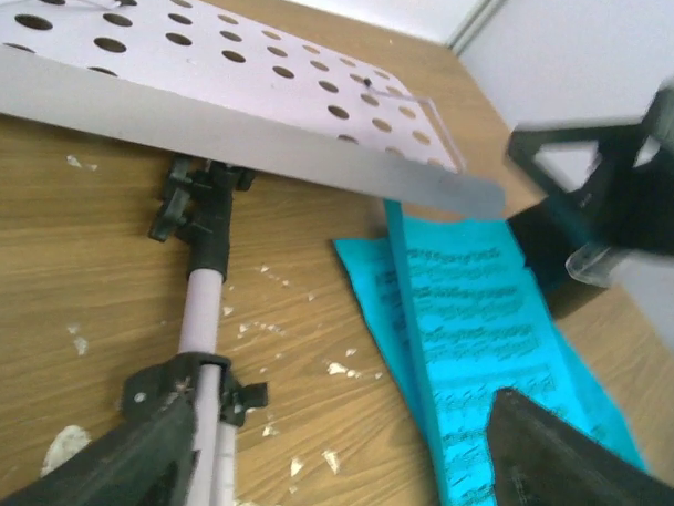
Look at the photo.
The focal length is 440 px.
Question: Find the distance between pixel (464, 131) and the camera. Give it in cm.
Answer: 61.7 cm

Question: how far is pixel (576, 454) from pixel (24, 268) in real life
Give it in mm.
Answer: 264 mm

